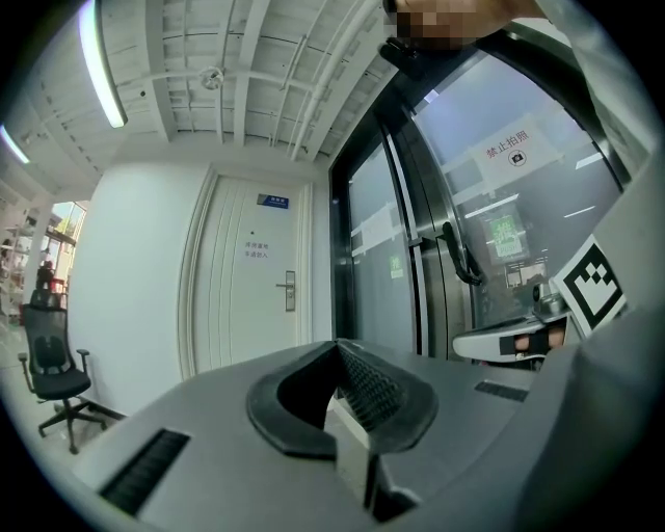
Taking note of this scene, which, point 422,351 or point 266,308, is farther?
point 266,308

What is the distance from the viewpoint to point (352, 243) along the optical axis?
4.470ft

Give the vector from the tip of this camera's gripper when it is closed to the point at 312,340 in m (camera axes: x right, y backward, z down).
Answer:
(-0.193, -1.098, 0.577)

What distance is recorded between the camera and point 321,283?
1.35 meters

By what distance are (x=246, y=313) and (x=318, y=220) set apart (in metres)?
1.02

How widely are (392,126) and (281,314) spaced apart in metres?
1.68

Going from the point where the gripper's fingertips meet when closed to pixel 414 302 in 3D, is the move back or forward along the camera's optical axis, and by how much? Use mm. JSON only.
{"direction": "forward", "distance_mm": 533}

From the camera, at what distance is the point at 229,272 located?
1082 millimetres

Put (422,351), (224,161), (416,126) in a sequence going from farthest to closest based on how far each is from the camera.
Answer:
(224,161) > (416,126) > (422,351)

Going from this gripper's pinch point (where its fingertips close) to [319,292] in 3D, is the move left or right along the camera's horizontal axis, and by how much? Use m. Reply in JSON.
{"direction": "left", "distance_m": 0.138}

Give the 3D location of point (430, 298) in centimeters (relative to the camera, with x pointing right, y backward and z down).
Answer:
(43.6, -64.1, 15.9)

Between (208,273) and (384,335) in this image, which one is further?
(208,273)

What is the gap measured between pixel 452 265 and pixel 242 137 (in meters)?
2.03

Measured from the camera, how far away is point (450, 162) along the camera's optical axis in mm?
590

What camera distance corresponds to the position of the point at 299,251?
132.8cm

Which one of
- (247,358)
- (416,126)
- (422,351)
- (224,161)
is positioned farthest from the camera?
(224,161)

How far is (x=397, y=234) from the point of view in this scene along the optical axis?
88.6 cm

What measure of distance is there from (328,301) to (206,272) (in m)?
1.02

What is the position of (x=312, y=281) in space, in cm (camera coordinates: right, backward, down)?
(-19.0, -131.0, 14.6)

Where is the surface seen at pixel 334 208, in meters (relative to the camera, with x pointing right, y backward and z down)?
(-0.007, -1.524, -0.557)

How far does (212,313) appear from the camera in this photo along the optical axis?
969mm

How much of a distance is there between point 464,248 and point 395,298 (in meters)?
0.47

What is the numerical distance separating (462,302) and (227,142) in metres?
2.26

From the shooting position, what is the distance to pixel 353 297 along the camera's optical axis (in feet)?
4.17

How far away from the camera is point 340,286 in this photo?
1338mm

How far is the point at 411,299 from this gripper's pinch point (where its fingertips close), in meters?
0.65

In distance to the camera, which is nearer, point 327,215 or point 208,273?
point 208,273
